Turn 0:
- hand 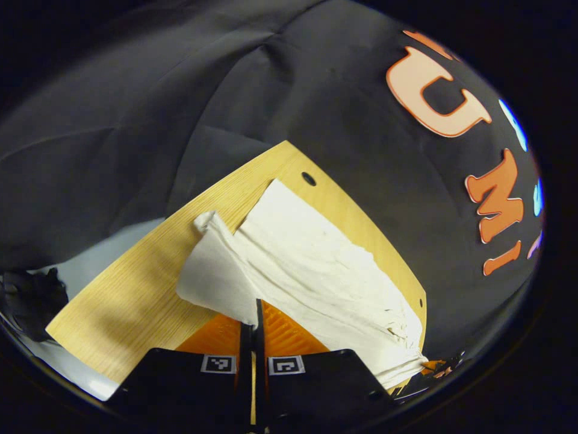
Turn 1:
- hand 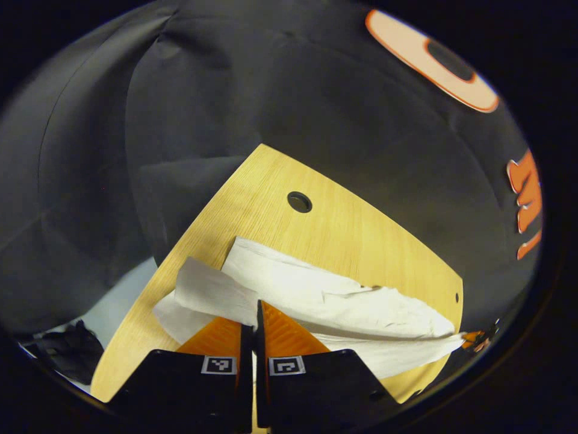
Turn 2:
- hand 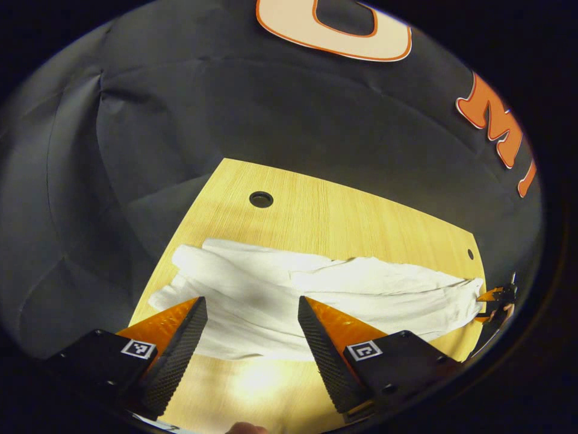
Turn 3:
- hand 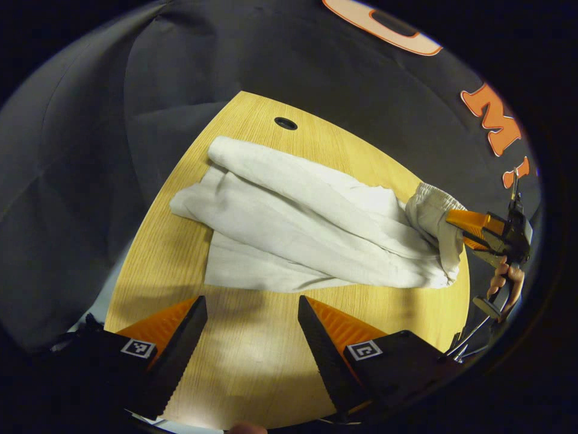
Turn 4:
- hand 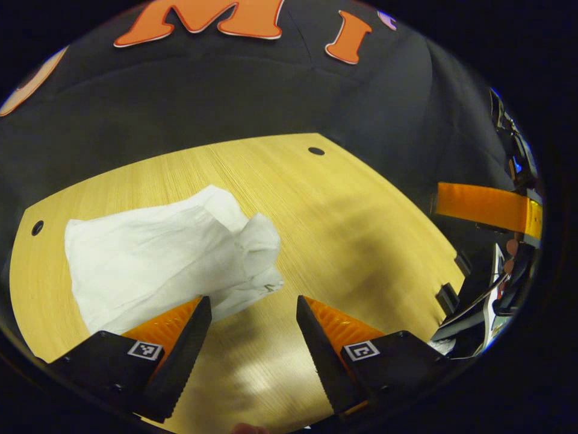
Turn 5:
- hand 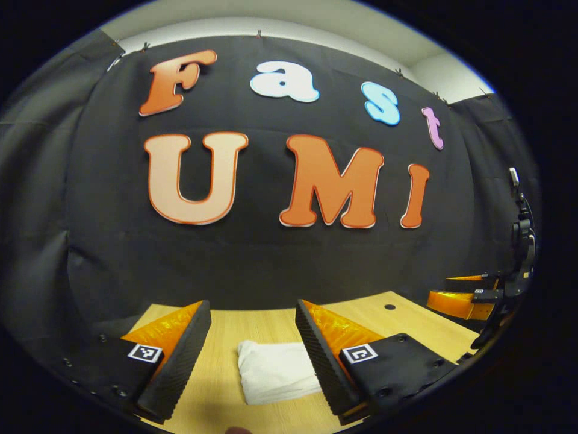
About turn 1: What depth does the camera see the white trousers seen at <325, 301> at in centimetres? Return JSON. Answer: {"answer_cm": 26.7}
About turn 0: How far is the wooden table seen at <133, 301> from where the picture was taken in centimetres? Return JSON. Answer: {"answer_cm": 12.4}
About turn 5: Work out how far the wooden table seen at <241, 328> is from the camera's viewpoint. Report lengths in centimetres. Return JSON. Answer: {"answer_cm": 42.8}
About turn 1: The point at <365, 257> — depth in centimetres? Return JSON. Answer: {"answer_cm": 37.6}
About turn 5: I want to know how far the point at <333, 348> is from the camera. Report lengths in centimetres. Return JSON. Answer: {"answer_cm": 8.2}
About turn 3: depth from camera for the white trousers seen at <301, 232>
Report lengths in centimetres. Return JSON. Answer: {"answer_cm": 23.2}
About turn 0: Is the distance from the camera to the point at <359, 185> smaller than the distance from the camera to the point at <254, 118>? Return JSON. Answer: {"answer": false}
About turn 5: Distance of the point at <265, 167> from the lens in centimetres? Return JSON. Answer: {"answer_cm": 51.6}
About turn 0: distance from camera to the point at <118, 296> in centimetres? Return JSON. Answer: {"answer_cm": 11.5}
